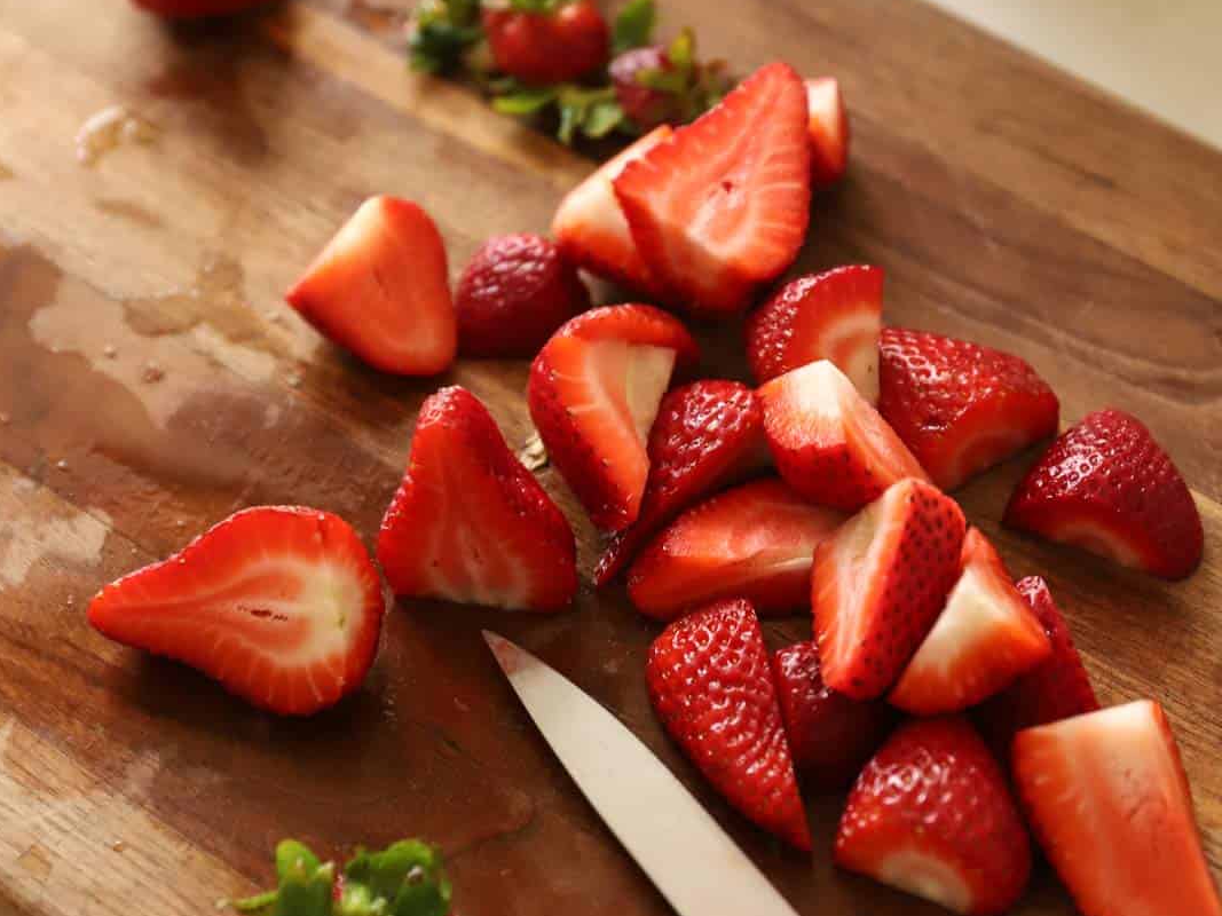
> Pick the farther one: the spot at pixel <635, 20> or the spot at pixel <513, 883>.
The spot at pixel <635, 20> lies farther out.
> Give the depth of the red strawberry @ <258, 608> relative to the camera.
Somewhere near 48.0 centimeters.
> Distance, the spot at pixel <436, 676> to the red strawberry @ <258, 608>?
Approximately 3.0 centimeters.
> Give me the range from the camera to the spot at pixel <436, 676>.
The depth is 49.0 centimeters.
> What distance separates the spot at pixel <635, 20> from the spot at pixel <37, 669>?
Around 15.5 centimeters.
